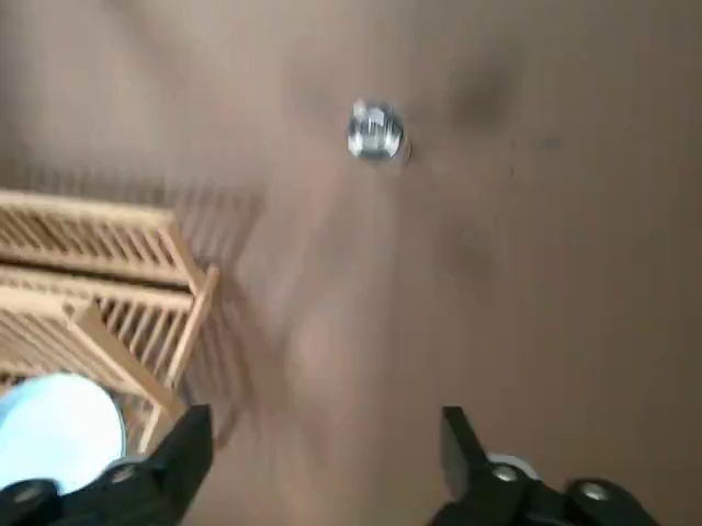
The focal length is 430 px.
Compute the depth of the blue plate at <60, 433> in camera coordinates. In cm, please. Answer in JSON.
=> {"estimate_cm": 48.8}
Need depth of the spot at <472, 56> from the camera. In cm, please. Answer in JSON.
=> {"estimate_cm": 50.7}
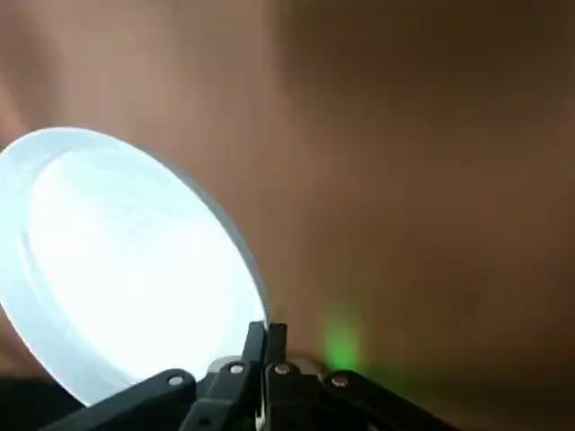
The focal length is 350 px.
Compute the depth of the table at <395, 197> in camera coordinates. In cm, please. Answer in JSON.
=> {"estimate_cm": 34.5}
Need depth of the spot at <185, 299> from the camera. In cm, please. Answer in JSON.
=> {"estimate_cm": 18.4}
